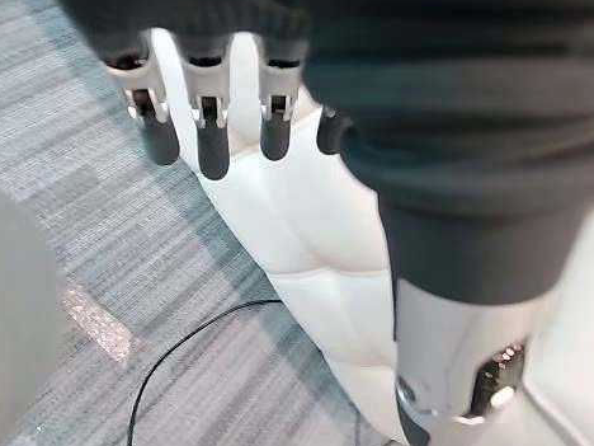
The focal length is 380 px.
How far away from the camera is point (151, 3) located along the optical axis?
67mm

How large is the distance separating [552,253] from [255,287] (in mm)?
683

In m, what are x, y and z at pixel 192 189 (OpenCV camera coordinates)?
(-0.192, -0.060, 0.684)

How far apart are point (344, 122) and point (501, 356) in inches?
3.16

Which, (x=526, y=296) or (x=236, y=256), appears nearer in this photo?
(x=526, y=296)

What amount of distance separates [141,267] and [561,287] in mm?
618

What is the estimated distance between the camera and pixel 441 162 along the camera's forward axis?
0.063 m

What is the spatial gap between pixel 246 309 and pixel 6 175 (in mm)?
435

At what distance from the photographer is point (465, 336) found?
0.076 m

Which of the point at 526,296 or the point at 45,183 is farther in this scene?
the point at 45,183

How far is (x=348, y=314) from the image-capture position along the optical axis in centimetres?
53.5

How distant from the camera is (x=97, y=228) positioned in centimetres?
57.6

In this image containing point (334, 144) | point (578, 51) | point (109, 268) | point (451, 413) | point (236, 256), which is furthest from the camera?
point (236, 256)

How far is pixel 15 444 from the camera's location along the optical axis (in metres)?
0.460

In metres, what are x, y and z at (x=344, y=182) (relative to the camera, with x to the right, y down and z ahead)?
(0.048, -0.042, 0.400)

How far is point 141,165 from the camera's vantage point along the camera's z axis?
2.096 ft

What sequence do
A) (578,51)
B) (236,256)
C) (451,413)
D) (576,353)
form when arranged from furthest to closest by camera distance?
(236,256)
(576,353)
(451,413)
(578,51)

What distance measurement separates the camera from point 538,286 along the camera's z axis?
0.069 meters

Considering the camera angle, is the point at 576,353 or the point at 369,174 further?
the point at 576,353

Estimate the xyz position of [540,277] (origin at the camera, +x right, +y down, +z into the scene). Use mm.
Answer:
(41, 9, 68)

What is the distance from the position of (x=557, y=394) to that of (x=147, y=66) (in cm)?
51.6

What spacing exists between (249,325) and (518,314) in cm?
67.3

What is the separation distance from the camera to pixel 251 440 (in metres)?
0.670
